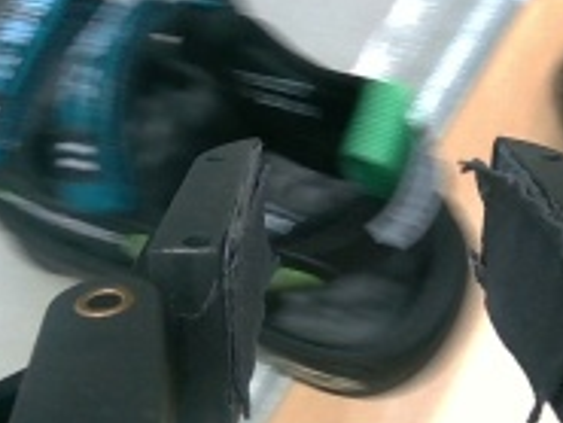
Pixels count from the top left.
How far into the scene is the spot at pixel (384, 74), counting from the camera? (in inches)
Approx. 9.6 in.

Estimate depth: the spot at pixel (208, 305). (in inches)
Approx. 3.2 in.

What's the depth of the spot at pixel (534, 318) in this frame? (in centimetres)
Approx. 9.0 cm.

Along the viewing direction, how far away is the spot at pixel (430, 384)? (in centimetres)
Approx. 38.9 cm.

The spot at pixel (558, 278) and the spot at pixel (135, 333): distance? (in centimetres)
Approx. 5.2 cm.

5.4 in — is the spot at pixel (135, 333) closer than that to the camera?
Yes.

